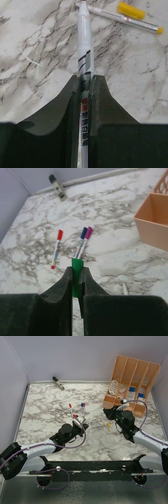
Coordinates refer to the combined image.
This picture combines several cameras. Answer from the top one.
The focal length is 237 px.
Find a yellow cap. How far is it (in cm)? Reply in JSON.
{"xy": [132, 11], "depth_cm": 33.7}
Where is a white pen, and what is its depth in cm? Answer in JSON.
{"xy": [84, 40], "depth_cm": 14.9}
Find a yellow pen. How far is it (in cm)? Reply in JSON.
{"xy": [141, 23], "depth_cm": 33.1}
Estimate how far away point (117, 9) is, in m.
0.346
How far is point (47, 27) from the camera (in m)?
0.321
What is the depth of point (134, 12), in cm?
33.7
